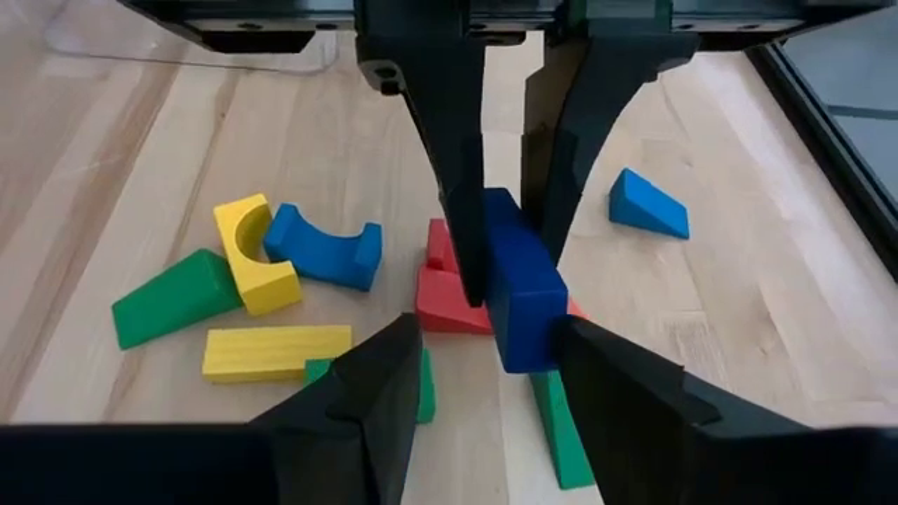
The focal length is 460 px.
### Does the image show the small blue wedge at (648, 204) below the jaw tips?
No.

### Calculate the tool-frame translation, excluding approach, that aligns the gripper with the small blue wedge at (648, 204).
12.4 cm to the right and 2.2 cm down.

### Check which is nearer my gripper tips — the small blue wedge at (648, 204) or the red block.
The red block.

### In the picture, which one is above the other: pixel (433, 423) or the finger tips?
The finger tips.

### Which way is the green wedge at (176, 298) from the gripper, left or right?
Left.

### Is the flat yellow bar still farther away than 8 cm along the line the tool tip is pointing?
Yes.

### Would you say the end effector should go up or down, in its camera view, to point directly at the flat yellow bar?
Down.

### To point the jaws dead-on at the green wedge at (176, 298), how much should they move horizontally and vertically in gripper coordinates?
15.7 cm to the left and 5.0 cm down.

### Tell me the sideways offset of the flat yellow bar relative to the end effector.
9.9 cm to the left.

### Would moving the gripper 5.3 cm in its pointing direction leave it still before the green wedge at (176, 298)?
Yes.

